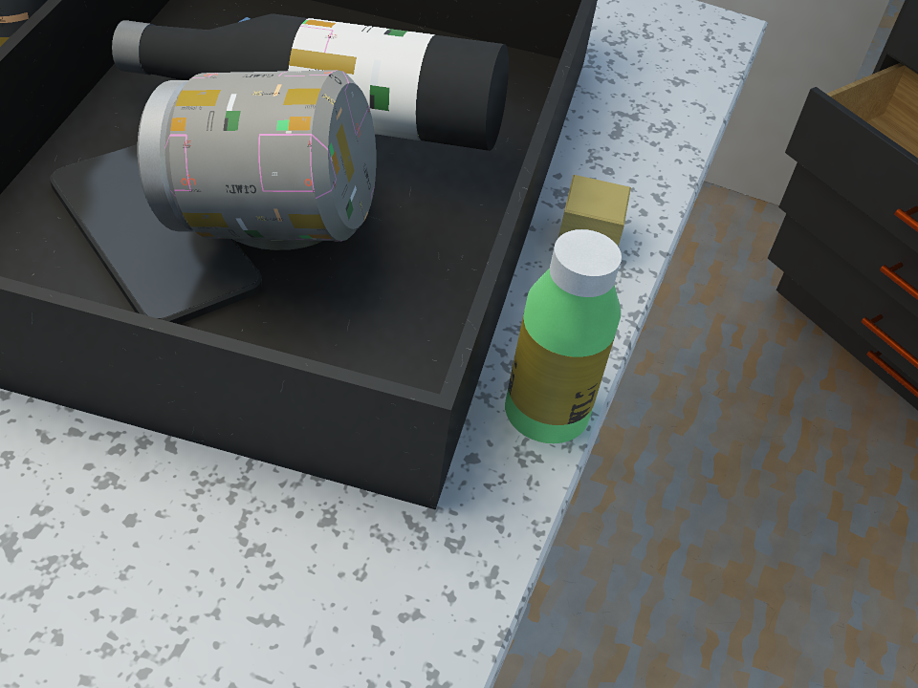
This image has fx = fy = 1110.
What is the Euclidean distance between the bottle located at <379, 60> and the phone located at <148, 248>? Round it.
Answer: Approximately 16 cm.
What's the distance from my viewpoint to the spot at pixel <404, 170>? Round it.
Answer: Approximately 68 cm.
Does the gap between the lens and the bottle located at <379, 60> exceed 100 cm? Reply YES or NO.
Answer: NO.
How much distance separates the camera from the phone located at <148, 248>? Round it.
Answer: Approximately 60 cm.
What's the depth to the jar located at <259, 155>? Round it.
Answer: Approximately 51 cm.
